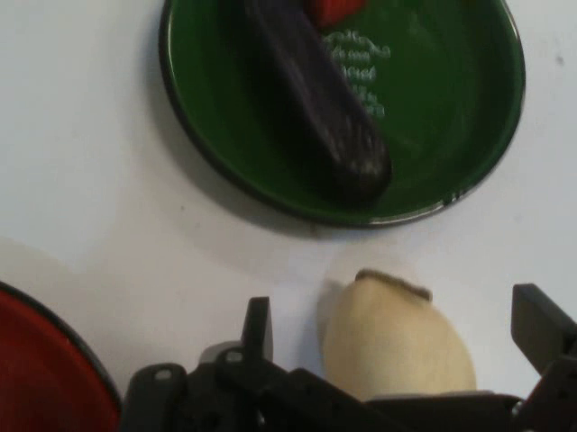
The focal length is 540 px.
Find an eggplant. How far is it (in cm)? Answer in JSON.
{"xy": [352, 144], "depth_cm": 30.4}
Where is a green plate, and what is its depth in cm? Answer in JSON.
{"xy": [434, 67], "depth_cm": 37.1}
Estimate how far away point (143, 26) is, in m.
0.350
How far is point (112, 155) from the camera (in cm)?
32.4
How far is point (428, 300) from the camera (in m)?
0.273
